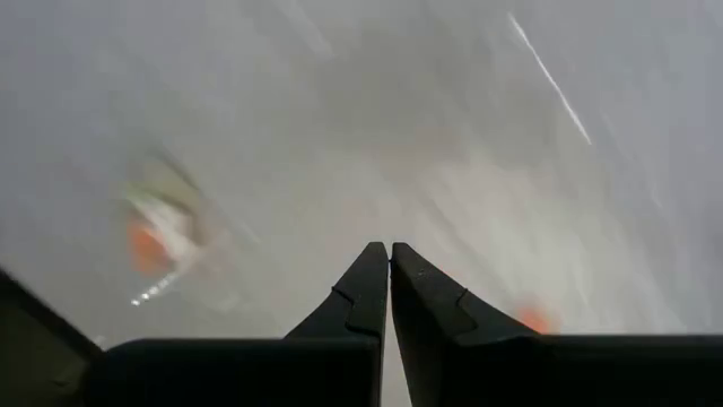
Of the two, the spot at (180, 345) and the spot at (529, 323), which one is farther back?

The spot at (529, 323) is further.

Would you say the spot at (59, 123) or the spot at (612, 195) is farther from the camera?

The farther one is the spot at (59, 123).

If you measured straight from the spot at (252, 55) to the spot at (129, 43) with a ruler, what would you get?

Roughly 5.8 centimeters in a straight line.

